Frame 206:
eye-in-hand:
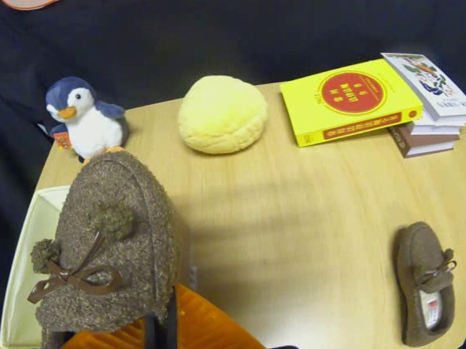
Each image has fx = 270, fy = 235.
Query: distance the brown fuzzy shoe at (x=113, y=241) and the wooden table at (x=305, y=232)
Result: Measured point to point, the brown fuzzy shoe at (x=113, y=241) and the wooden table at (x=305, y=232) are 13.4 in apart.
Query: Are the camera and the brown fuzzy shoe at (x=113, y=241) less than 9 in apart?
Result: yes
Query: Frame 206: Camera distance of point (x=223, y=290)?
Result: Point (x=223, y=290) sits 14.3 in from the camera.
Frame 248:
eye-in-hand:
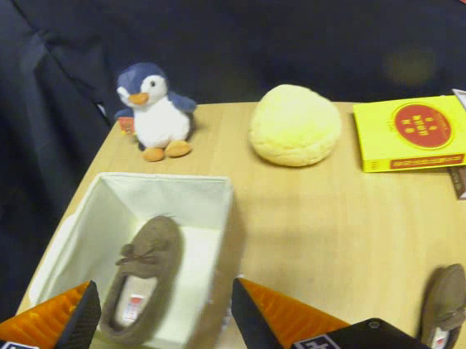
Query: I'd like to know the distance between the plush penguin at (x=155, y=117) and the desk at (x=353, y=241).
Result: The Euclidean distance from the plush penguin at (x=155, y=117) to the desk at (x=353, y=241) measures 17.1 in.
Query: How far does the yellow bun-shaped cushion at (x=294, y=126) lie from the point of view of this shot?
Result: From the viewpoint of this photo, the yellow bun-shaped cushion at (x=294, y=126) is 16.9 in away.
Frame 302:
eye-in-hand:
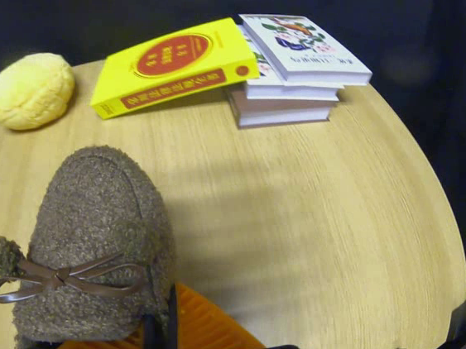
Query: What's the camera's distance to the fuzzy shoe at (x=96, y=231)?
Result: In camera coordinates, the fuzzy shoe at (x=96, y=231) has a depth of 4.3 in.
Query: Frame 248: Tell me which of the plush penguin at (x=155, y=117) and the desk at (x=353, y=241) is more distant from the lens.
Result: Of the plush penguin at (x=155, y=117) and the desk at (x=353, y=241), the camera is farther from the plush penguin.
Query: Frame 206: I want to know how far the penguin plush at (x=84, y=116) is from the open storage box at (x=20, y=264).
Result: Going straight from the penguin plush at (x=84, y=116) to the open storage box at (x=20, y=264) covers 13.5 in.
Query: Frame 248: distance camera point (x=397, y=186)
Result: As far as I can tell, point (x=397, y=186) is 17.2 in from the camera.
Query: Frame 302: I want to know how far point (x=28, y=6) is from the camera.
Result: Point (x=28, y=6) lies at roughly 14.6 in from the camera.
